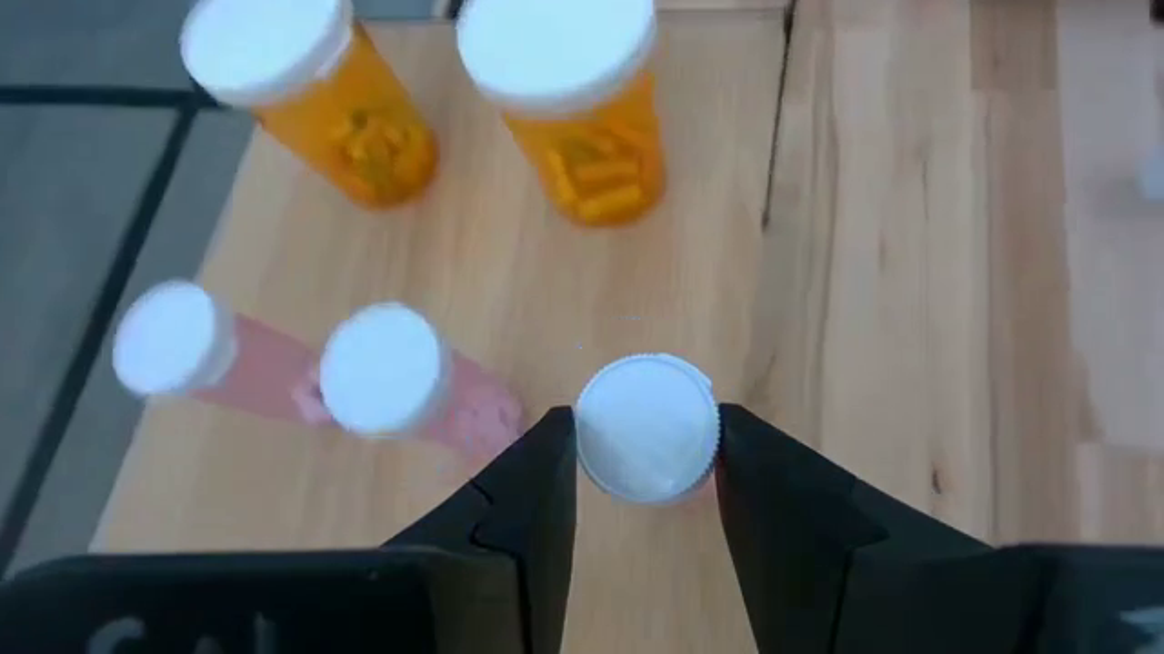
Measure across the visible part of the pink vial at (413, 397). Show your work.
Physical size ≈ 2.2 cm
Opposite edges: (382, 436), (454, 349)
Size in the image = sqrt((454 - 382)^2 + (436 - 349)^2) = 113 px
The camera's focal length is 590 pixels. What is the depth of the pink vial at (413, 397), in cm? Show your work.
Depth = focal length * physical size / size in the image = 590 * 2.2 / 113 = 11.5 cm
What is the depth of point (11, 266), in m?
1.508
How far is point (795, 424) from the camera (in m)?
0.295
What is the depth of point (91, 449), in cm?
127.7
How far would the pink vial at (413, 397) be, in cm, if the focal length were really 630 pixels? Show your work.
Depth = focal length * physical size / size in the image = 630 * 2.2 / 113 = 12.3 cm
